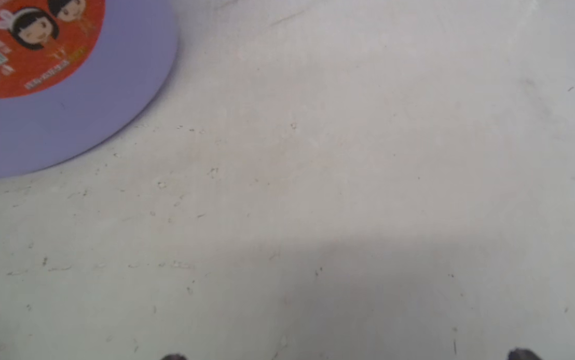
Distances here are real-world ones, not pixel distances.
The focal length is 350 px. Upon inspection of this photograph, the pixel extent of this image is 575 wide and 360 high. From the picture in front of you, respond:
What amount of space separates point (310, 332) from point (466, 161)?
11.8 cm

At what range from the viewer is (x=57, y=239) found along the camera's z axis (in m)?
0.176

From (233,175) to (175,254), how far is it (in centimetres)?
4.4

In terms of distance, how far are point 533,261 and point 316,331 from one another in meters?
0.110

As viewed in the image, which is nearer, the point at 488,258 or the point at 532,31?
the point at 488,258

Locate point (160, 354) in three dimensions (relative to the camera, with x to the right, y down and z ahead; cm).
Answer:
(-4.8, 6.4, 14.9)

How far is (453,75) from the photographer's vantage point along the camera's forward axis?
212mm

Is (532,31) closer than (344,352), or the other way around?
(344,352)

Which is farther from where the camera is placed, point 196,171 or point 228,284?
point 196,171

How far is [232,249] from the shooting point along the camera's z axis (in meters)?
0.168

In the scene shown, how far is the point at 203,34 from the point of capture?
9.33 inches

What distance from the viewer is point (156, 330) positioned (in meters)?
0.154

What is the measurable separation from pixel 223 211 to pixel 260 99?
0.223 ft

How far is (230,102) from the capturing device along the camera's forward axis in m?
0.209

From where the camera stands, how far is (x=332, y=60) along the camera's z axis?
0.222 metres

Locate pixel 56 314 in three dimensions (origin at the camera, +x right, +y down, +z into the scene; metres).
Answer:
(-0.091, 0.050, 0.160)

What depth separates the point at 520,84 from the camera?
20.6 cm
